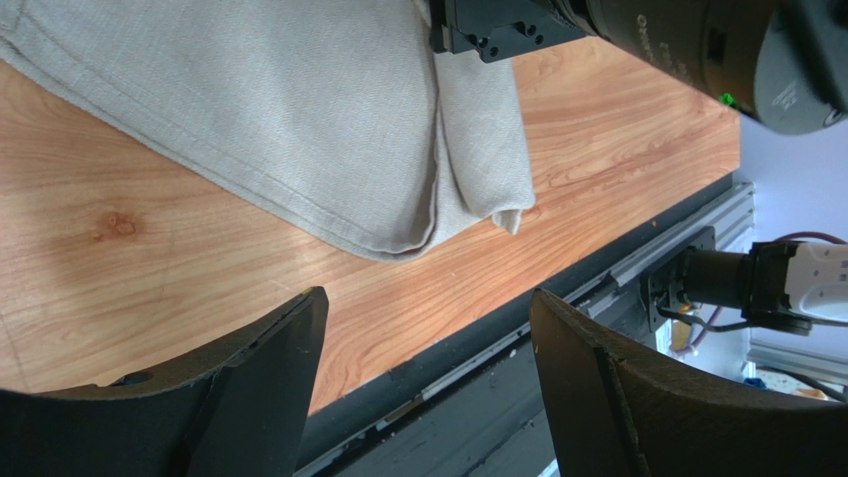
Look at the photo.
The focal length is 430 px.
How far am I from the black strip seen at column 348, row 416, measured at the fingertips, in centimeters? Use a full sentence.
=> Right now, the black strip seen at column 348, row 416 is 14.4 cm from the gripper tips.
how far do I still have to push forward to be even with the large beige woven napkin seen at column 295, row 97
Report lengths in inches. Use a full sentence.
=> The fingertips would draw even with the large beige woven napkin seen at column 295, row 97 after a forward move of 4.0 in.
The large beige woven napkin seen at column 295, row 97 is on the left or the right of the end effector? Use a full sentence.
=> To center on the large beige woven napkin seen at column 295, row 97, the arm must translate left.
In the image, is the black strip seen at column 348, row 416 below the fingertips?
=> Yes.
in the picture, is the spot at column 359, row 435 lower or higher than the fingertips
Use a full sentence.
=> In the picture, the spot at column 359, row 435 appears lower than the fingertips.
